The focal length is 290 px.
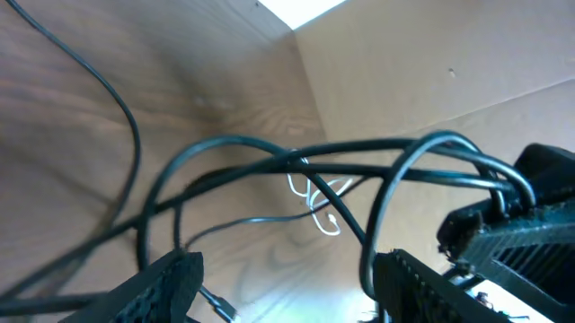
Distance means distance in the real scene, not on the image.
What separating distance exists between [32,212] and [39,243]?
22 millimetres

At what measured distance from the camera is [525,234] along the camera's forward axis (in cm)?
11.2

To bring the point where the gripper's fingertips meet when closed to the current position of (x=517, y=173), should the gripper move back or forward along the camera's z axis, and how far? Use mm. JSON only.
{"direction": "forward", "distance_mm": 20}

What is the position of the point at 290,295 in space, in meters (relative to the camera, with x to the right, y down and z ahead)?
(0.001, 0.204, 0.442)

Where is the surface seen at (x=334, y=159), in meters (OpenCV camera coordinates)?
(0.131, -0.008, 0.860)

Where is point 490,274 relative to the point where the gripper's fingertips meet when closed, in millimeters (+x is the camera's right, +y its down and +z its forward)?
(84, 13, 24)

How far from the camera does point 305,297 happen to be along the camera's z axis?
48.2 cm

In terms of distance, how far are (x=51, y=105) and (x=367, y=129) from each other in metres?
0.721

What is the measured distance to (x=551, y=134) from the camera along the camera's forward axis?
655 mm

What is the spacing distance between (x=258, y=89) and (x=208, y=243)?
33.0 centimetres

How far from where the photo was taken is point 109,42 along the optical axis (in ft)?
0.957

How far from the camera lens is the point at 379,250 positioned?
0.805 m

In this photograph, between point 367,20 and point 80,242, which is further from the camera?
point 367,20

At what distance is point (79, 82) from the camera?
252mm

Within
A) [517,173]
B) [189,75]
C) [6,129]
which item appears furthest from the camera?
[189,75]

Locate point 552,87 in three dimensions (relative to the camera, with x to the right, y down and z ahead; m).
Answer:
(0.589, -0.167, 0.649)

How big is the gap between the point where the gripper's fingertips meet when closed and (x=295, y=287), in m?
0.403

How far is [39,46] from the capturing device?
233 millimetres

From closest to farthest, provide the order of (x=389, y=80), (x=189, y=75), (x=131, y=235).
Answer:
(x=131, y=235) → (x=189, y=75) → (x=389, y=80)

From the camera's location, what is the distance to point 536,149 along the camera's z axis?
162 mm

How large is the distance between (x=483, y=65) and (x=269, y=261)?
0.683 meters

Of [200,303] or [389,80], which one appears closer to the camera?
[200,303]

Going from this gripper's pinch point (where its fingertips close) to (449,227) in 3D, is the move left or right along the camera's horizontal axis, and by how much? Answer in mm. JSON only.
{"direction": "right", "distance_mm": 68}

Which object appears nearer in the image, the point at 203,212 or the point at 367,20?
the point at 203,212

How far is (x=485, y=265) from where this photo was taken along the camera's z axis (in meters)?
0.117

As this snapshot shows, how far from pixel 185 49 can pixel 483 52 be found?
2.261 ft

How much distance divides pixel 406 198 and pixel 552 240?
0.697m
